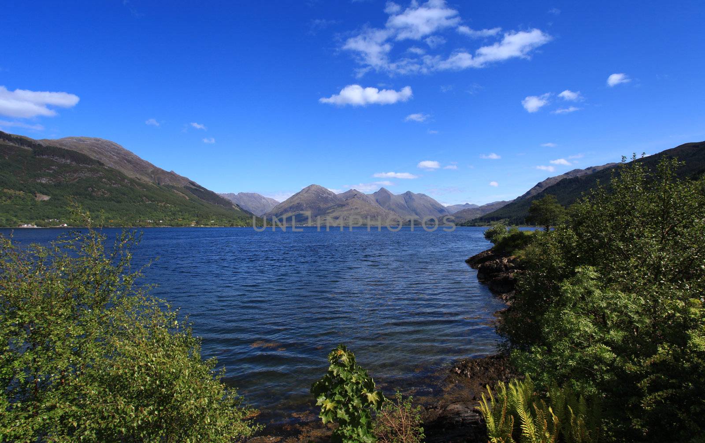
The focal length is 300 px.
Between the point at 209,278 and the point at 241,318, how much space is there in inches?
1105

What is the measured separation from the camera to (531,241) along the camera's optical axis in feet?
185

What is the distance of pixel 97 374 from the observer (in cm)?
1027

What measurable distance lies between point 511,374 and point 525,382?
8.58 metres

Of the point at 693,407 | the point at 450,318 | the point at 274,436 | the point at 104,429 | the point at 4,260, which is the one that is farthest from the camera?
the point at 450,318

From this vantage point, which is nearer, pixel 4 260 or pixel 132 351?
pixel 132 351

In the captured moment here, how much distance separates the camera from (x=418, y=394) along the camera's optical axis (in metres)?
18.7

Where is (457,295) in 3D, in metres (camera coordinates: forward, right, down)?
(43.78, 15.22, 10.66)

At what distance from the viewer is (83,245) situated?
1405cm

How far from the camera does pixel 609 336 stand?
10.9 m

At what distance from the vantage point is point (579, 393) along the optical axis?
10664mm

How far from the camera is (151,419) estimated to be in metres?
9.34

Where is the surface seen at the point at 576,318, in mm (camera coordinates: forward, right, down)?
(12367, 9183, 3947)

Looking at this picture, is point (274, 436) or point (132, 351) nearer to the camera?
point (132, 351)

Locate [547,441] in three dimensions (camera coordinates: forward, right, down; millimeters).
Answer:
(8680, 5597, 6300)

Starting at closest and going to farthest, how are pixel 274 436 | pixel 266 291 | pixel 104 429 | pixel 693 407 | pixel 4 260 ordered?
pixel 693 407 → pixel 104 429 → pixel 4 260 → pixel 274 436 → pixel 266 291

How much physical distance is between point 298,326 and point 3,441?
74.2 feet

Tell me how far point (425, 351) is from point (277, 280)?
37.8m

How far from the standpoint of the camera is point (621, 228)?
57.5 feet

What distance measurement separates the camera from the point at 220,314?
118 feet

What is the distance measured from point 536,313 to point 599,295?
6039 mm

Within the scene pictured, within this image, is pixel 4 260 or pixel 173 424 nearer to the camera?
pixel 173 424

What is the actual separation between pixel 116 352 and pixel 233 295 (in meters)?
34.8
